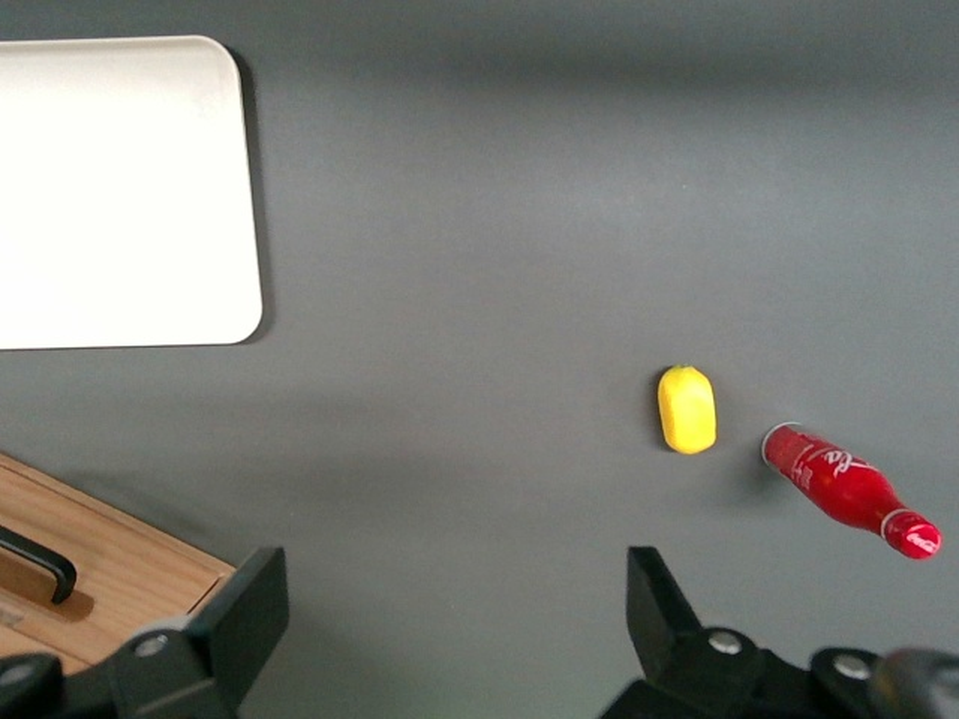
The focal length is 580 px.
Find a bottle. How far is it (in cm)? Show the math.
Pixel: (844, 486)
Edge pixels: (835, 517), (870, 465)
Size in the image = √((870 - 835)² + (517 - 465)²) = 63 px
Real size ≈ 4.8 cm
Depth = focal length · real size / size in the image = 580 · 4.8 / 63 = 44.2 cm
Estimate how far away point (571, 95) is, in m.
0.498
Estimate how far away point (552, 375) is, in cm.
54.5
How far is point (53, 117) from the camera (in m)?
0.501
